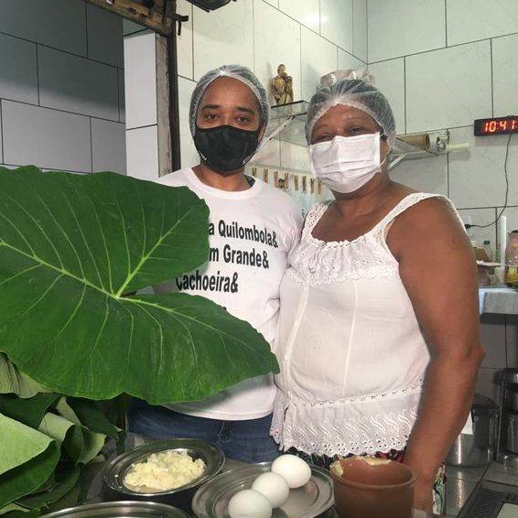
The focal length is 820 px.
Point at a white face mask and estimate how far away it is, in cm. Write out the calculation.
Position in the image: (346, 161)
Endpoints: (310, 169), (379, 153)
Size in pixels = sqrt((379 - 310)**2 + (169 - 153)**2) = 71 px
True size ~ 15.0 cm
Distance = focal length * true size / size in pixels = 820 * 15.0 / 71 = 173.2 cm
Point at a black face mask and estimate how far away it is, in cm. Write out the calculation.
Position in the image: (225, 147)
Endpoints: (195, 145), (256, 148)
Size in pixels = sqrt((256 - 195)**2 + (148 - 145)**2) = 61 px
True size ~ 13.8 cm
Distance = focal length * true size / size in pixels = 820 * 13.8 / 61 = 185.5 cm
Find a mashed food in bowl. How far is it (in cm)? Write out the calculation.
Position in the image: (164, 471)
Endpoints: (123, 480), (203, 463)
Size in pixels = sqrt((203 - 123)**2 + (480 - 463)**2) = 82 px
True size ~ 13.5 cm
Distance = focal length * true size / size in pixels = 820 * 13.5 / 82 = 135.0 cm
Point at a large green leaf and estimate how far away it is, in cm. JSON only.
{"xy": [76, 279], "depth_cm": 130.0}
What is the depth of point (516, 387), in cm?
313.1
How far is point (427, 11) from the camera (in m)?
3.555
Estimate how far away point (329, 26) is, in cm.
336.2
